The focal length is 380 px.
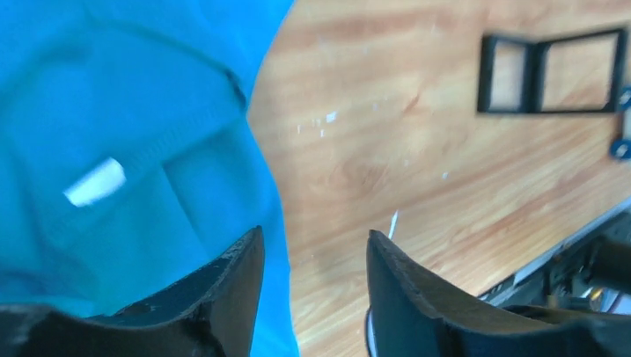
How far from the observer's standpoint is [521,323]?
65 millimetres

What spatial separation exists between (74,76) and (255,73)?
0.090 m

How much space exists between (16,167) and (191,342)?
0.480ft

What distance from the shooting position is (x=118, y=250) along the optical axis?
0.195 metres

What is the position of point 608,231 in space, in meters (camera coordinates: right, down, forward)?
(0.378, 0.069, 0.481)

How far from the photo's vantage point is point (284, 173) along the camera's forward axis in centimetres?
25.3

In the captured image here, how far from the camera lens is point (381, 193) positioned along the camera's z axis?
296 millimetres

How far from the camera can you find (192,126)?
20.3cm

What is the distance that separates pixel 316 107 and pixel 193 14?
0.095 m

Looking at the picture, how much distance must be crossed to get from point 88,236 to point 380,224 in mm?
200

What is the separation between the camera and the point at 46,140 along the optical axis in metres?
0.167

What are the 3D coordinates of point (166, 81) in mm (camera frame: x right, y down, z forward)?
(-75, -49, 193)

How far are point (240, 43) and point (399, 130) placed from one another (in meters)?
0.141

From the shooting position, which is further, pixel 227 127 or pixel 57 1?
pixel 227 127

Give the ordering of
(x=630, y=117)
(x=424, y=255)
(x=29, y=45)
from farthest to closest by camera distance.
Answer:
1. (x=630, y=117)
2. (x=424, y=255)
3. (x=29, y=45)

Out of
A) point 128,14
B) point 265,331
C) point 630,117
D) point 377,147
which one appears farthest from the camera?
point 630,117

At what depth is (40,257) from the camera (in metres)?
0.170

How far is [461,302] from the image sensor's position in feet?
0.262

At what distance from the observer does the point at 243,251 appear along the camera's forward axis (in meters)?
0.114

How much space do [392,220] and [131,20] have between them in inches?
8.77

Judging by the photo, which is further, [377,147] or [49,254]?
[377,147]

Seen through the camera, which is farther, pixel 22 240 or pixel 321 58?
pixel 321 58

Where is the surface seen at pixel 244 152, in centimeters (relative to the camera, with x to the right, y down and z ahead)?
(-4.3, -1.5, 22.9)
